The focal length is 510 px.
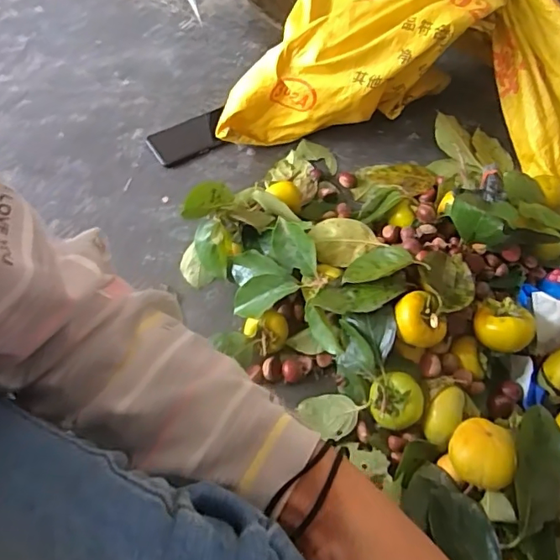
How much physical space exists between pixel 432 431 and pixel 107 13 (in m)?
1.081

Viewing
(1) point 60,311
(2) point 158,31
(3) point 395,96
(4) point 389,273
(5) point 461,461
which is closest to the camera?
(1) point 60,311

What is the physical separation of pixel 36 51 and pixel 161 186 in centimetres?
46.6

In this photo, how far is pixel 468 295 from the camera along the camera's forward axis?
2.070 ft

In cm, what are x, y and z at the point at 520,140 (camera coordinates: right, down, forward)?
(42.5, -24.6, 84.1)

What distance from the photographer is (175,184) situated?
850 millimetres

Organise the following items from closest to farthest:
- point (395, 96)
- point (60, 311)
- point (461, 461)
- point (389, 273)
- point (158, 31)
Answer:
point (60, 311) → point (461, 461) → point (389, 273) → point (395, 96) → point (158, 31)

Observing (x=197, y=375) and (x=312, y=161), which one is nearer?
(x=197, y=375)

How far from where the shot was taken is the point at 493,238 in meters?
0.628

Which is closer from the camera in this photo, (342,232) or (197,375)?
(197,375)

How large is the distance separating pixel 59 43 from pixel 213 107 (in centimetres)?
39.2

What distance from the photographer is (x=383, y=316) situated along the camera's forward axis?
0.622 metres

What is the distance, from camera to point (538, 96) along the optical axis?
822 mm

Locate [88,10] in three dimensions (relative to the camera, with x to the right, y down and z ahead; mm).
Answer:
(-424, -602, 1103)

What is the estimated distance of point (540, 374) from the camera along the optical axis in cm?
64.6

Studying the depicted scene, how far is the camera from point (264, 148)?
894 millimetres

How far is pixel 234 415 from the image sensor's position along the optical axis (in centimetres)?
28.5

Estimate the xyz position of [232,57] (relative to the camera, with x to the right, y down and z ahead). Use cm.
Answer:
(-10.0, -47.4, 103.9)

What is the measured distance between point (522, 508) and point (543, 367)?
0.189 meters

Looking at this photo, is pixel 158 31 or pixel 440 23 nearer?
pixel 440 23

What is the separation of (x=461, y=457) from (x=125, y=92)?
0.849 meters

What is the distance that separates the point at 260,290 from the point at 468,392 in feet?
0.967

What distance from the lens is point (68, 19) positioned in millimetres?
1083
